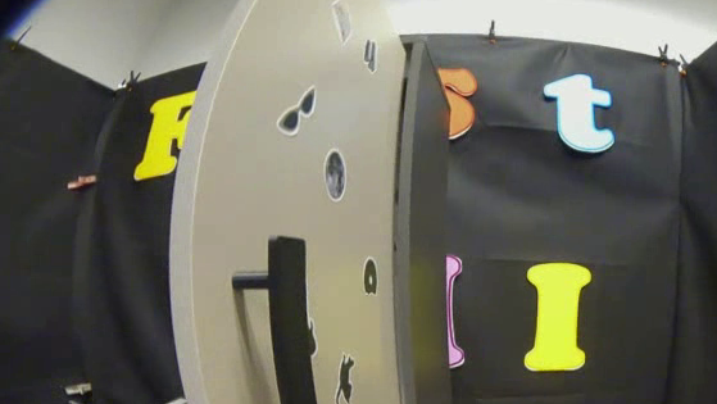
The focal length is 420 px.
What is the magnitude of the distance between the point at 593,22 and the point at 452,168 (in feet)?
1.415

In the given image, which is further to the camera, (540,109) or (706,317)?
(540,109)

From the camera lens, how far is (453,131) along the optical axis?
1.964 ft

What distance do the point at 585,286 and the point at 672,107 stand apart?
1.240 feet

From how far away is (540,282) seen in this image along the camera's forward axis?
0.502m

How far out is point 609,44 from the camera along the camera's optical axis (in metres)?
0.595

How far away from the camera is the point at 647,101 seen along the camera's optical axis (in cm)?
53.6

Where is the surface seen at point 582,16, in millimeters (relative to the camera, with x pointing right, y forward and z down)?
(359, 631, -426)

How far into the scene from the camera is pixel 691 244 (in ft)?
1.403

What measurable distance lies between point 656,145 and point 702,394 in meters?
0.431

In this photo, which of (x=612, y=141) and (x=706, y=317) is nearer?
(x=706, y=317)

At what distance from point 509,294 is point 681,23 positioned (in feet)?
2.311

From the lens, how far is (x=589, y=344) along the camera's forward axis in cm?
45.7

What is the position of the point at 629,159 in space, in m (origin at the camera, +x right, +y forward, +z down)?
(0.385, 0.515, -0.091)

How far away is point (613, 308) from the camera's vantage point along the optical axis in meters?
0.460

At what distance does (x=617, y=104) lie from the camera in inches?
21.54
